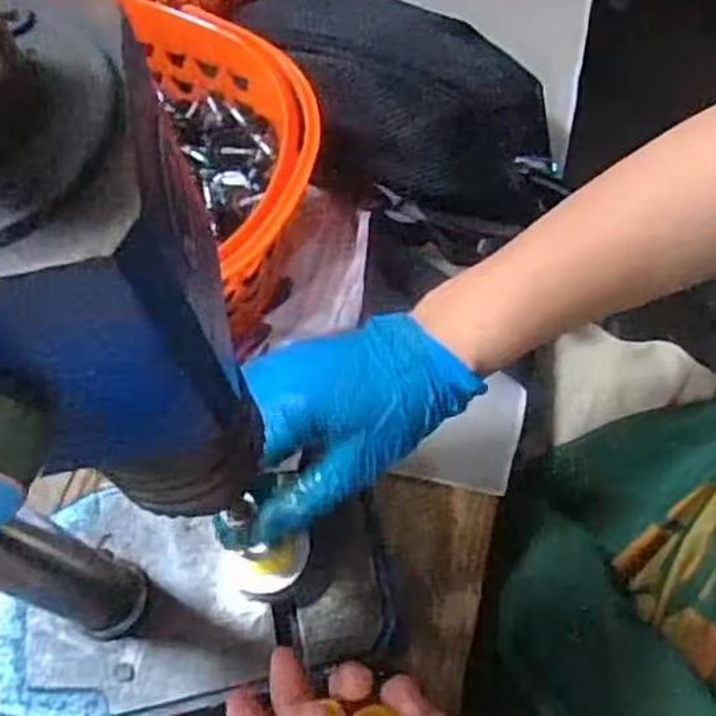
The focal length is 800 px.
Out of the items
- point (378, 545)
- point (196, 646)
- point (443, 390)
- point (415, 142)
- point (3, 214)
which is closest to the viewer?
point (3, 214)

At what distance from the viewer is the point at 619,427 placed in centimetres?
51.7

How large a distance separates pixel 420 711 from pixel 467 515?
0.16m

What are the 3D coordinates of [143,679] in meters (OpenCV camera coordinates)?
(-0.102, 0.155, 0.404)

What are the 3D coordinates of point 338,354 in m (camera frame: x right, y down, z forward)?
(-0.008, -0.002, 0.375)

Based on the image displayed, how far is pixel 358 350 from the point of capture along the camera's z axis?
37.4 cm

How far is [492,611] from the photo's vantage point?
1.534 ft

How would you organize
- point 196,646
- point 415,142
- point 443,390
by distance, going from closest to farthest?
1. point 443,390
2. point 196,646
3. point 415,142

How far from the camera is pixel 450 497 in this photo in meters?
0.48

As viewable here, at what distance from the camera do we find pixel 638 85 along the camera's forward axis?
1489 millimetres

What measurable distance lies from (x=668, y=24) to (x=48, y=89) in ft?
5.13

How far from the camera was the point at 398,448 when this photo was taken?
36.4 cm

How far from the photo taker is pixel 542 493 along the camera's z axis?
0.52m

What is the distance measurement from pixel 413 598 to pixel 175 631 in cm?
12.8

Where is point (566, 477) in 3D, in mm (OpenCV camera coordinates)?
(138, 79, 514)

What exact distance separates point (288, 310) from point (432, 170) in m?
0.14

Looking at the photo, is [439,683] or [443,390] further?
[439,683]

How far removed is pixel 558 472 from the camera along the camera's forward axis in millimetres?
519

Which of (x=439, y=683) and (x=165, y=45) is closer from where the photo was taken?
(x=439, y=683)

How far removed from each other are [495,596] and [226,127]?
324 mm

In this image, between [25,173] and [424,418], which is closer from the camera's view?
[25,173]

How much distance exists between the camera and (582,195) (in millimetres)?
377

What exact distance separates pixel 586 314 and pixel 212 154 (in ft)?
0.82
